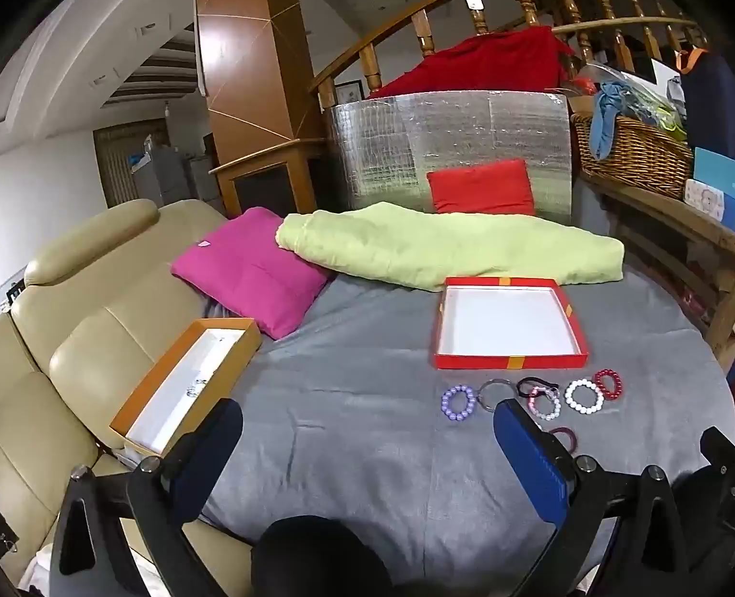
Operator: Pixel (286,220) or pixel (384,151), farther from camera?
Robot: Pixel (384,151).
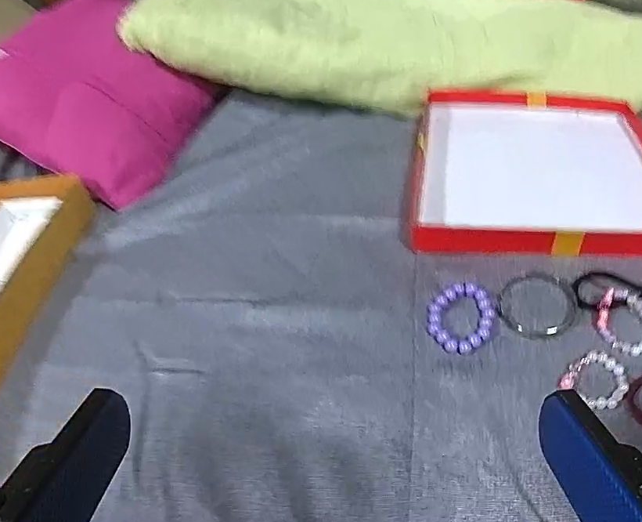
Operator: Pixel (306,75) or pixel (130,315), farther from camera?
Robot: Pixel (306,75).
